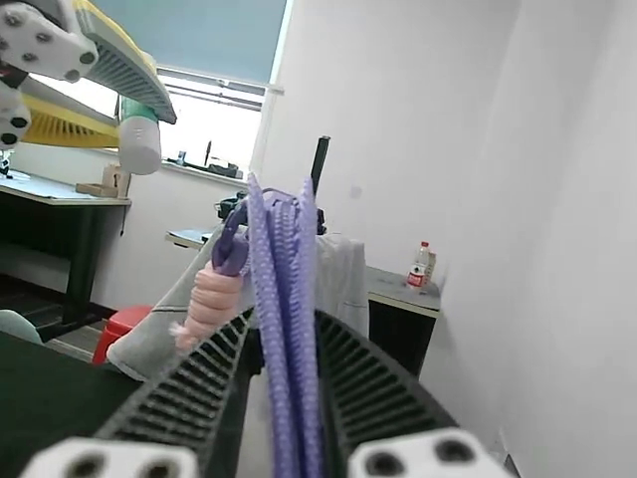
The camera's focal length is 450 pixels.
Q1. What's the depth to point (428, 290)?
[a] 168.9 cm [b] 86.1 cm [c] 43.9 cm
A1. a

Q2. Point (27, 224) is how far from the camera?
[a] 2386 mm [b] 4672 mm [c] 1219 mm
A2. a

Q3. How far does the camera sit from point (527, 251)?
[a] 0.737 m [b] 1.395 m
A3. b

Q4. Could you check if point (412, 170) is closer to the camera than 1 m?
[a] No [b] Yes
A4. a

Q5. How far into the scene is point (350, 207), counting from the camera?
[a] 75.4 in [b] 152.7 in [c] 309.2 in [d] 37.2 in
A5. a

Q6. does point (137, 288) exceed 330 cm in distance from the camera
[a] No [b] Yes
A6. a

